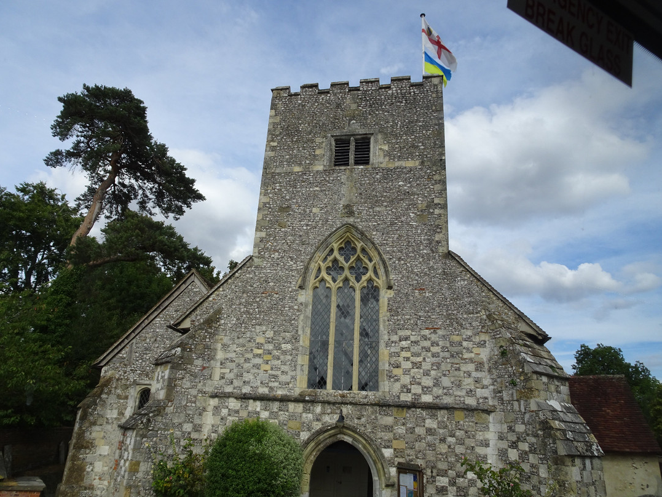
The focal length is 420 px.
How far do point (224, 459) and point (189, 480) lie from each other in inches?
35.0

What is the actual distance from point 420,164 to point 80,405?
1165 cm

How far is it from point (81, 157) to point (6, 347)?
960 cm

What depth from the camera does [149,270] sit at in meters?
22.2

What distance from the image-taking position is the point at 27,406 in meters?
12.8

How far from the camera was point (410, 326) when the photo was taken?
9.96 m

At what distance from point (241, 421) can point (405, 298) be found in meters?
4.76

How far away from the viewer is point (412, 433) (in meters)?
9.02

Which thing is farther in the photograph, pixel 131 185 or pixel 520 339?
pixel 131 185

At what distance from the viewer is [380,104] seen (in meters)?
12.6

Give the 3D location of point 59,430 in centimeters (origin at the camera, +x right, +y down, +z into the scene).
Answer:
(-1100, 740, 1714)

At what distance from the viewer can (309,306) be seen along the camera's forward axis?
10.7m

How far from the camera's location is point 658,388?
25475 millimetres

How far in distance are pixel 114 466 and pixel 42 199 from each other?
16373 mm

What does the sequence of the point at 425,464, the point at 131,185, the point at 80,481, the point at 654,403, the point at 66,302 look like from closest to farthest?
the point at 425,464 → the point at 80,481 → the point at 66,302 → the point at 131,185 → the point at 654,403

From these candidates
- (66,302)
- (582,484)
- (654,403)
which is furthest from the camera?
(654,403)

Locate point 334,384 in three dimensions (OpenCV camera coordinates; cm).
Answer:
(8, 321, 1001)

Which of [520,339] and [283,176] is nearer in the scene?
[520,339]

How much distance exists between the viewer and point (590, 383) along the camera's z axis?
15.1 meters

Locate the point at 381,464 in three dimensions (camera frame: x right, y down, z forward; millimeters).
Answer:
(1069, 4549, 8915)

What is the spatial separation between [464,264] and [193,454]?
24.7ft

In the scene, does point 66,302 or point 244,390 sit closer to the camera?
point 244,390

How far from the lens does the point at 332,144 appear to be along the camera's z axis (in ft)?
40.8
